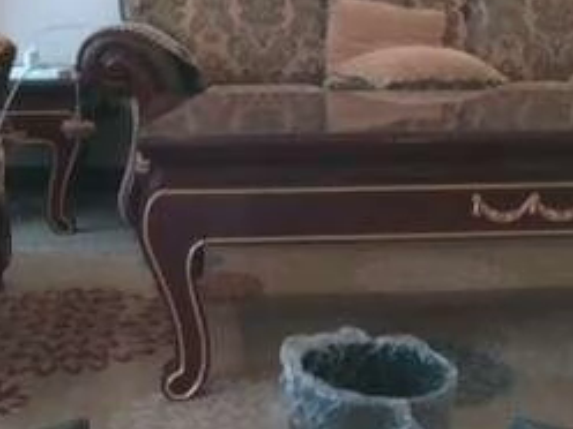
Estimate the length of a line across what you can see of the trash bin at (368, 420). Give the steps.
Real size ≈ 20.2 cm
Opposite edges: (289, 420), (449, 420)
Apparent size = 449 − 289 = 160 px
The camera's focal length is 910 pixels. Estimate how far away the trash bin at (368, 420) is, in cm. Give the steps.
Distance = focal length × real size / apparent size = 910 × 20.2 / 160 = 114.9 cm
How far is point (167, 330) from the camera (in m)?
2.122
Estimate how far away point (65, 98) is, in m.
2.894
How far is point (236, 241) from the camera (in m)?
1.688
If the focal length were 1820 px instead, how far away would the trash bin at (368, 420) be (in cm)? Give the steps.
Distance = focal length × real size / apparent size = 1820 × 20.2 / 160 = 229.8 cm
